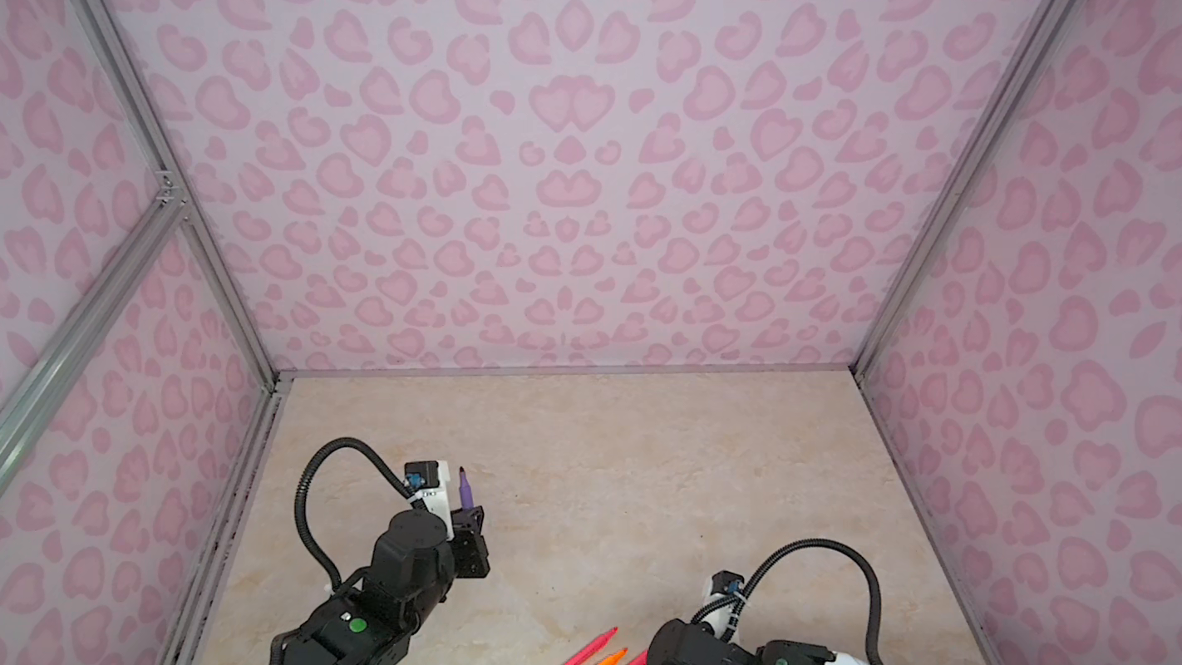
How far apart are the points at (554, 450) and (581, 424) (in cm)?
8.6
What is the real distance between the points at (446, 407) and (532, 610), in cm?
43.6
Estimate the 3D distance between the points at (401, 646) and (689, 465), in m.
0.66
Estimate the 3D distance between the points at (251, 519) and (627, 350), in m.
0.75
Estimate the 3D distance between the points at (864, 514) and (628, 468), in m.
0.39
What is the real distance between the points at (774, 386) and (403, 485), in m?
0.83
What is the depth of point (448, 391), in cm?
121.4
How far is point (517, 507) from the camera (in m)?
1.04
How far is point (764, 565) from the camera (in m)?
0.73
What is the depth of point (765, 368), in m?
1.26
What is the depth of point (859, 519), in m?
1.02
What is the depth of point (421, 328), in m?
1.19
